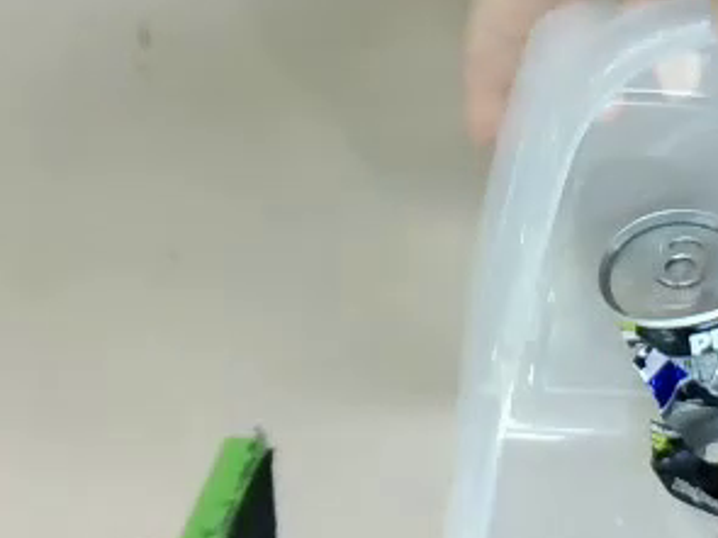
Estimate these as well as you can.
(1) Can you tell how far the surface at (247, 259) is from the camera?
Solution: 366 mm
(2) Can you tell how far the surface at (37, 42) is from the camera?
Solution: 322 mm
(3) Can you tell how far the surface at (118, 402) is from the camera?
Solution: 388 mm
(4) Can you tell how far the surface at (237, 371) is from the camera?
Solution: 387 mm
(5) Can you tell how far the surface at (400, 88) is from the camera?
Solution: 343 mm
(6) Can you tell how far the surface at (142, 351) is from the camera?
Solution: 379 mm
